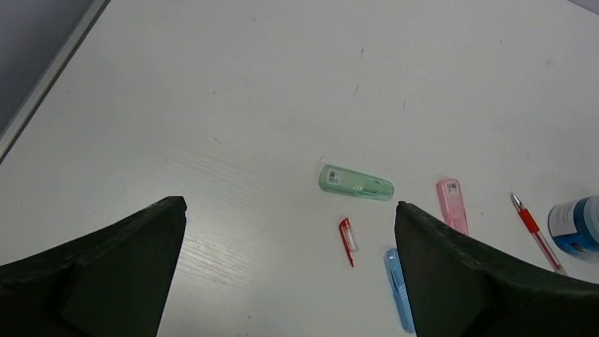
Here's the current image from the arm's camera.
1. How far away from the viewer does the red pen at (532, 226) sit? Report lengths in cm.
46.1 centimetres from the camera.
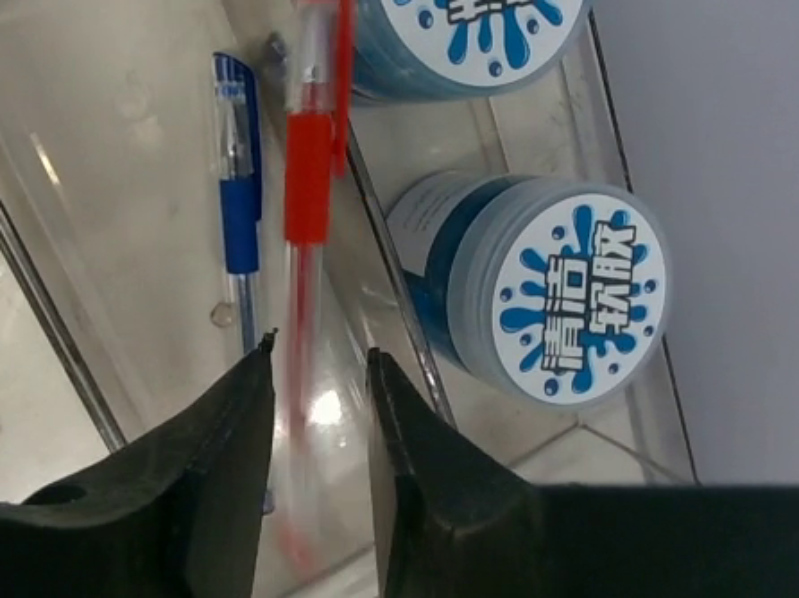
2. How far away from the viewer does the blue pen at (235, 93) sit? Report lengths in cm.
21.0 centimetres from the camera.
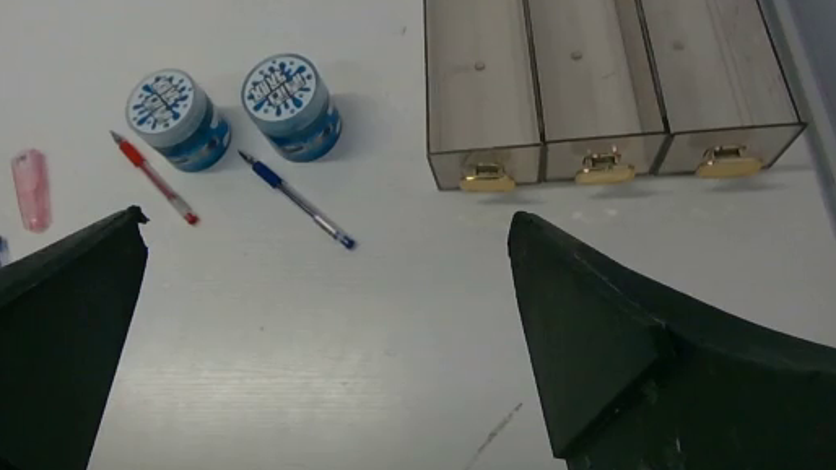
3. How far away from the viewer does the blue pen at (261, 166) sit? Report lengths in cm.
54.0 centimetres from the camera.
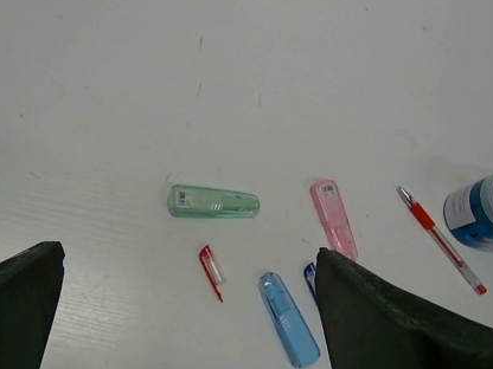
4. How far away from the viewer does the red pen at (414, 206) sit? Report lengths in cm.
47.9 centimetres from the camera.
